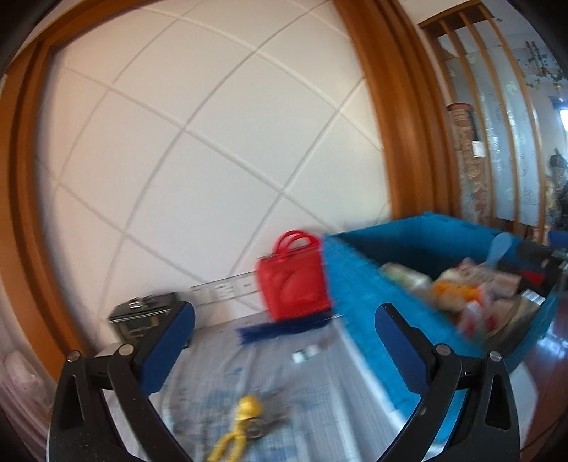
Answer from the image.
(1) depth check: the blue bin @ x=419, y=320 vs the yellow toy @ x=245, y=419, which is farther
Solution: The yellow toy.
(2) what depth is the point at x=274, y=424 at
(in inches)
Solution: 13.4 in.
(3) closer one? the point at x=370, y=380 / the point at x=231, y=354
Solution: The point at x=370, y=380.
(4) What's the straight distance from the blue bin @ x=419, y=320 over to the yellow toy @ x=245, y=419? (in inches)
Solution: 15.8 in.
(5) How far back from the lens is the point at x=260, y=350? (in inches)
Solution: 23.4 in.
(6) The point at x=211, y=356 is how far from the camera? (in inches)
Solution: 23.1 in.
(7) The point at x=263, y=65 and the point at x=457, y=200: which one is nearer to the camera?
Solution: The point at x=263, y=65.
